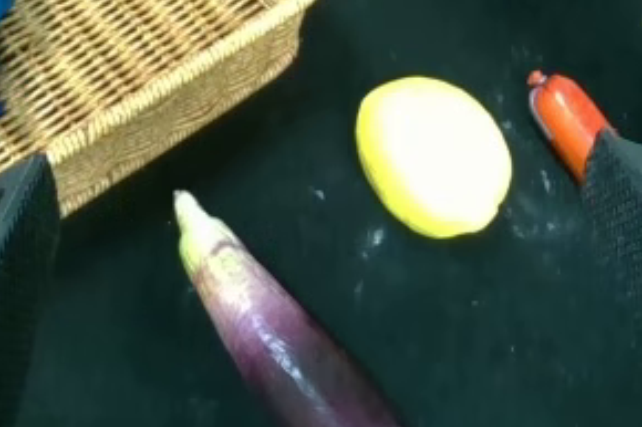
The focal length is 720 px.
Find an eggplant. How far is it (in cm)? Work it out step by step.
Location: (328, 405)
Edge pixels: (252, 391), (323, 334)
Apparent size = √((323 − 252)² + (391 − 334)²) = 91 px
Real size ≈ 3.8 cm
Distance from the camera = focal length × real size / apparent size = 720 × 3.8 / 91 = 30.1 cm
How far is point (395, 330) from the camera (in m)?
0.343
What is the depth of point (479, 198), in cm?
32.2
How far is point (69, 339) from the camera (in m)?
0.321
